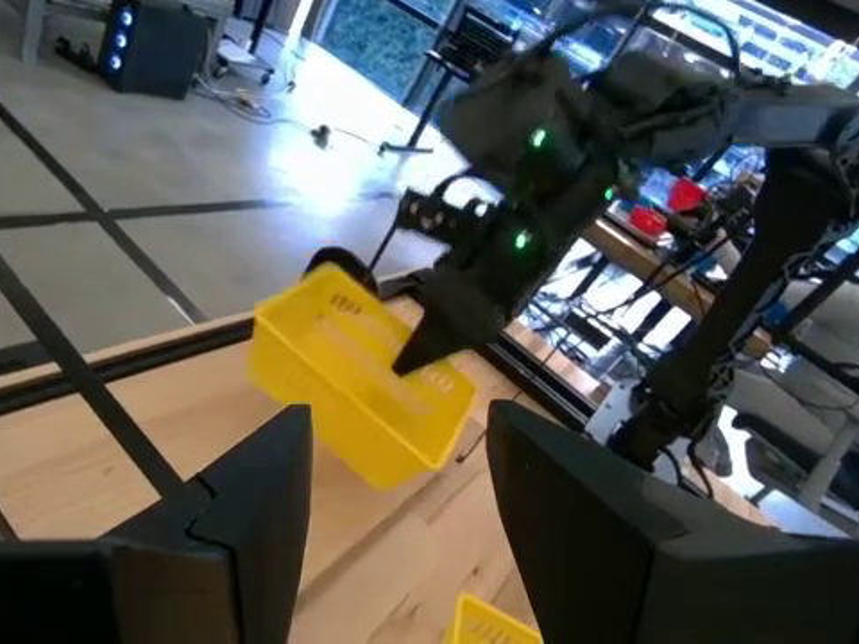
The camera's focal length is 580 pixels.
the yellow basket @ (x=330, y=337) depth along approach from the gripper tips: 348 mm
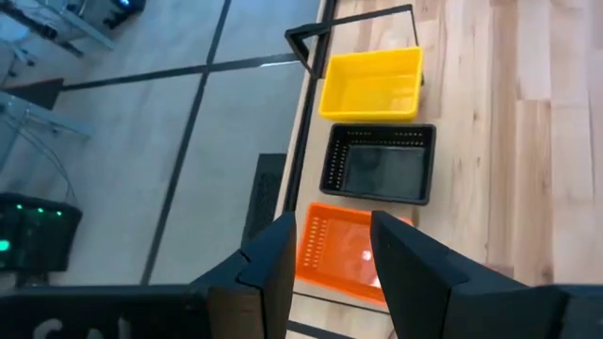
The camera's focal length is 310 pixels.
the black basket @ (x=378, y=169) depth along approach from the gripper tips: 376 mm
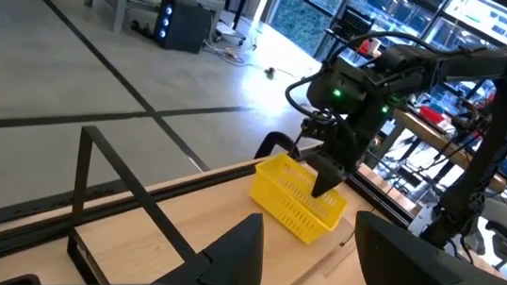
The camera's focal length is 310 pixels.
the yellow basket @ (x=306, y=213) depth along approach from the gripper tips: 323 mm
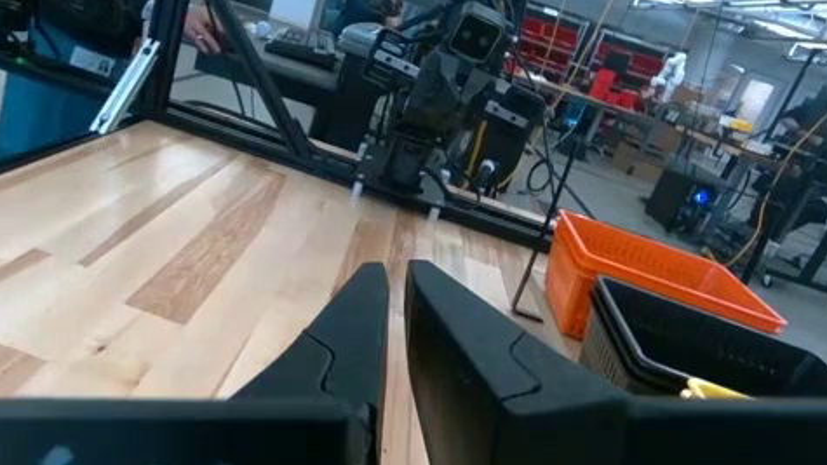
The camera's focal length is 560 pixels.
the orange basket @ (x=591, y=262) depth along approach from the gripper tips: 285 mm
